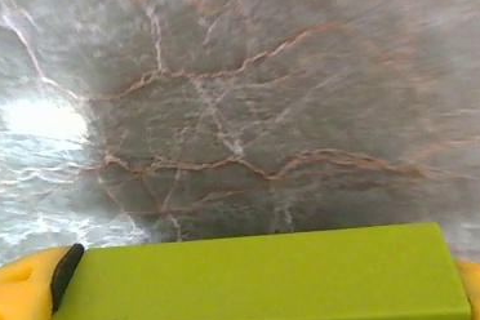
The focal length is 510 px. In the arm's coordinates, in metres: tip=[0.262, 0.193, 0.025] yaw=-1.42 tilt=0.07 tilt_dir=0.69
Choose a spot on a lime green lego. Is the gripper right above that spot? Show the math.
Lime green lego: pixel (265, 298)
Spot straight below the gripper: (271, 283)
Offset right in the image ≈ 0.000 m
Offset up in the image ≈ 0.011 m, after correcting for the viewing angle (in raw pixels, the point is below the landing spot)
Image right, in the arm's axes = (cos(yaw), sin(yaw)) = (cos(-1.42), sin(-1.42)) = (0.150, -0.989)
Image up, in the arm's axes = (-sin(yaw), cos(yaw)) = (0.989, 0.150)
Move = offset right × image right + offset up × image up = 0.000 × (0.150, -0.989) + 0.011 × (0.989, 0.150) = (0.011, 0.002) m
Target = tip + move = (0.262, 0.193) + (0.011, 0.002) = (0.273, 0.195) m
Distance to move = √(0.011² + 0.002²) = 0.011 m
Lined up (within 0.02 m)? 0.011 < 0.02, so yes
